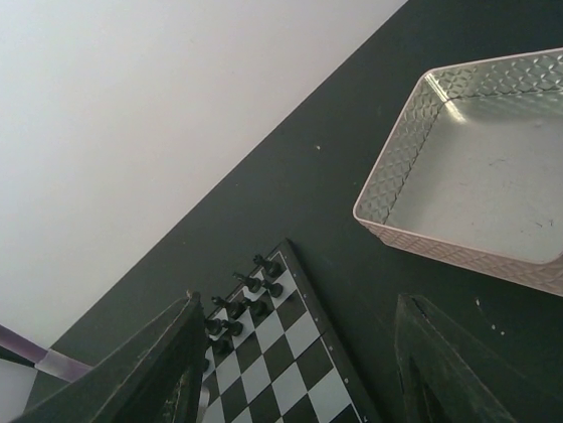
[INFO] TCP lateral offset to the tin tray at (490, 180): right 16.2 cm
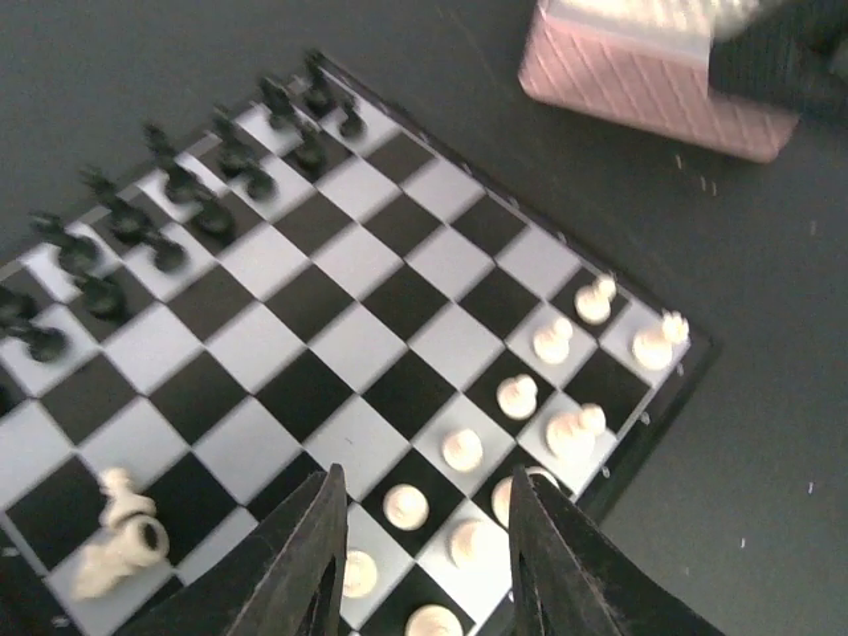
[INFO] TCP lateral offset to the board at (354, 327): left 3.5 cm
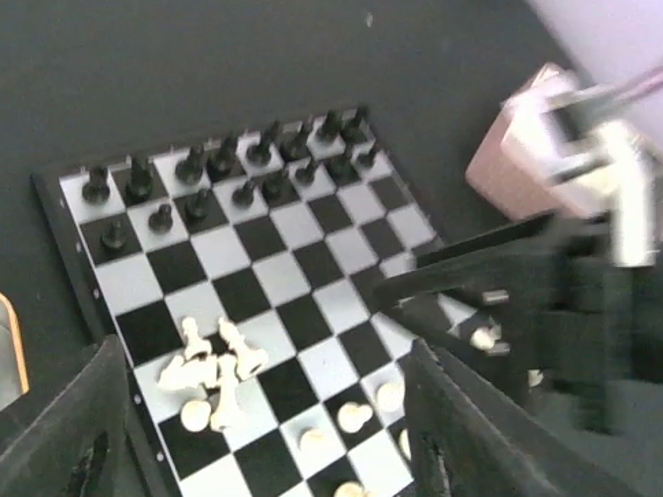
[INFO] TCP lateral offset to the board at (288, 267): right 1.2 cm
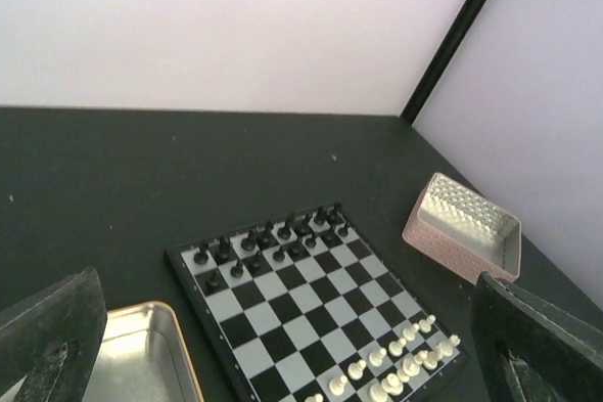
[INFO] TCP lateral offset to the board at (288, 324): left 0.2 cm
